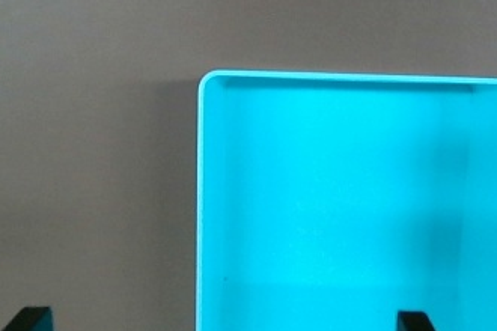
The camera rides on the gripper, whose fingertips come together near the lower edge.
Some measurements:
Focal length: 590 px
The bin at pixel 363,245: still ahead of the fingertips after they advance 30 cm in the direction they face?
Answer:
Yes.
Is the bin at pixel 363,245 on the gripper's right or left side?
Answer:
Right.
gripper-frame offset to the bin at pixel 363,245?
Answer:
Right: 10.1 cm, down: 10.6 cm, forward: 35.7 cm.
